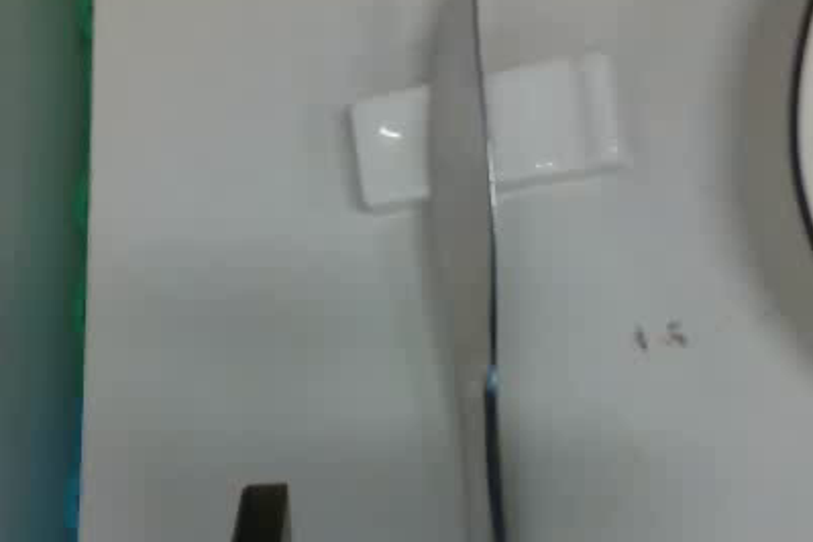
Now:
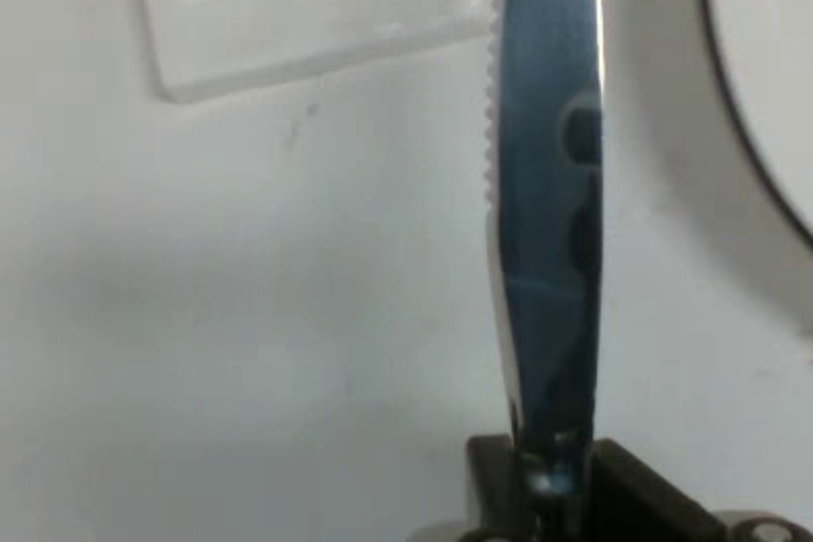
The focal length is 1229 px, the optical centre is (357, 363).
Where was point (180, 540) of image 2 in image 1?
out of view
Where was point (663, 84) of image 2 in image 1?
[765, 216]
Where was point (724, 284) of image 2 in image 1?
[810, 379]
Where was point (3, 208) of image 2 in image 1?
[227, 289]
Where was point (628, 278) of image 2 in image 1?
[731, 370]
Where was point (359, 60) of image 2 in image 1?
[520, 188]
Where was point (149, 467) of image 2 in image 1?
[331, 501]
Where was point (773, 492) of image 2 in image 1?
out of view
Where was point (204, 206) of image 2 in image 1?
[388, 295]
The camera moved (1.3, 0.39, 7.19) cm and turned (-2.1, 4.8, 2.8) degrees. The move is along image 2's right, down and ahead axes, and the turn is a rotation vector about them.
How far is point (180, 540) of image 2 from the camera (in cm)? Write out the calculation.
In image 1: out of view, so can't triangulate
Depth by eye ≈ 30.0 cm
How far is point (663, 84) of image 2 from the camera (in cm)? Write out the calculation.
In image 1: (765, 216)
Lens distortion: small
With the camera's turn undone = (765, 216) rotated by (2.1, -4.8, -2.8) degrees = (647, 157)
Shift in y = 157 - 84 = 73 px
Pixels from centre = 157 - 363 = -206 px
Depth = (focal length * move down - pixels from centre * move ahead) / shift = (1229 * 0.39 - (-206) * 7.19) / 73 = (479.31 - (-1481.14)) / 73 = 1960.45 / 73 = 26.9 cm
